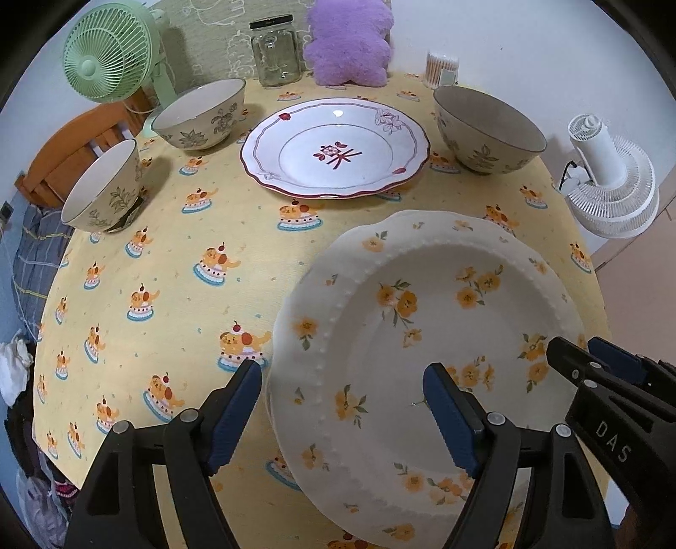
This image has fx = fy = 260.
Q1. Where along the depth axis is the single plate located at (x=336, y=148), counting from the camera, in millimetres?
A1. 235 millimetres.

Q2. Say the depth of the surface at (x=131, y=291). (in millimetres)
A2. 186 millimetres.

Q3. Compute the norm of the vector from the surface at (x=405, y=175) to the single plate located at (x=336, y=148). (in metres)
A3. 0.095 metres.

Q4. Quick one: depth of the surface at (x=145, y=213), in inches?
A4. 8.8 inches.

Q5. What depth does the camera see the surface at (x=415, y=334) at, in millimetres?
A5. 149 millimetres.

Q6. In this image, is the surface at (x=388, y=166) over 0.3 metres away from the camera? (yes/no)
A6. No.

